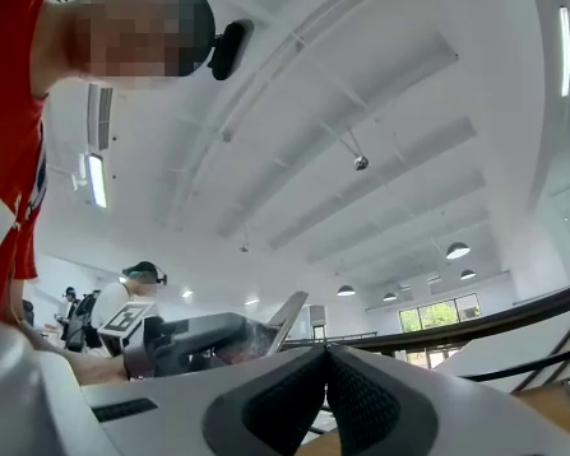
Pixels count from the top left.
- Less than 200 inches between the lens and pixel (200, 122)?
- yes
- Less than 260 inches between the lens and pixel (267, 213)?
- yes
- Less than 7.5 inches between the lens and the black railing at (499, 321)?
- no
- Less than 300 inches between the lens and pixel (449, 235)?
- yes
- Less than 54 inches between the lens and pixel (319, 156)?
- no
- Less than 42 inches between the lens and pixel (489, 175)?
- no
